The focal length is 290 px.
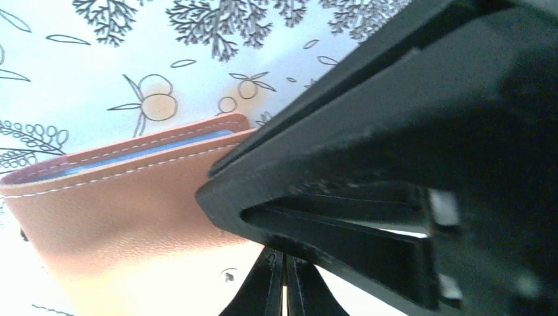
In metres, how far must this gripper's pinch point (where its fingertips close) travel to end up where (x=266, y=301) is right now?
0.036

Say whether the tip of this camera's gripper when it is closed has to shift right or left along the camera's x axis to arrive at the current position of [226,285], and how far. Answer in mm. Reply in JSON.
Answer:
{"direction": "left", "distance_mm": 23}

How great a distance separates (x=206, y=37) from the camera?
0.296ft

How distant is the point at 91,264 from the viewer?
8.7cm

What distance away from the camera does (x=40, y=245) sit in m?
0.079

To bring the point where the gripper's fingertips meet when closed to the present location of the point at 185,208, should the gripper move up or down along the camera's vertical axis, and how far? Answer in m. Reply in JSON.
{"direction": "up", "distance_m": 0.018}

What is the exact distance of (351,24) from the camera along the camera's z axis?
10.6cm

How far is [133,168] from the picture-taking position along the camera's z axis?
8.1cm

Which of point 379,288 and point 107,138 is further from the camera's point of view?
point 107,138

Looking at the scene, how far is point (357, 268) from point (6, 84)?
105mm

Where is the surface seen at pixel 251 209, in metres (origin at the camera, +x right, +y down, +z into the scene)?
(-0.008, 0.015, 0.082)

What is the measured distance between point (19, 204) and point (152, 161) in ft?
0.111

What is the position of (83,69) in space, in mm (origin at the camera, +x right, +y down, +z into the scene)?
(-57, -25, 82)

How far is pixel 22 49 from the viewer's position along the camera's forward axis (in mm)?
76

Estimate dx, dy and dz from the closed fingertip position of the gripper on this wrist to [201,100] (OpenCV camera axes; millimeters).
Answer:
(-29, -54, 2)

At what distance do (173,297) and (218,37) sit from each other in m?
0.093

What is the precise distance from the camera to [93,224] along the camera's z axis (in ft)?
0.270

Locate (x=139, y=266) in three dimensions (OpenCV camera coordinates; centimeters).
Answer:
(-4.7, 3.6, 9.4)

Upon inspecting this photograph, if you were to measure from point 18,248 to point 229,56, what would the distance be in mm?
95

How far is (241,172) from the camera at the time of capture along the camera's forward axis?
0.068m

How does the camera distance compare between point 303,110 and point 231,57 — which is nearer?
point 303,110

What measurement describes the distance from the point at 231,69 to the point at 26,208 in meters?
0.070

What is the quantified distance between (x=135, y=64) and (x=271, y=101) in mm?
46

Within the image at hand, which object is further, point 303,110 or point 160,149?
point 160,149

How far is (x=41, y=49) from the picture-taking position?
0.253 ft
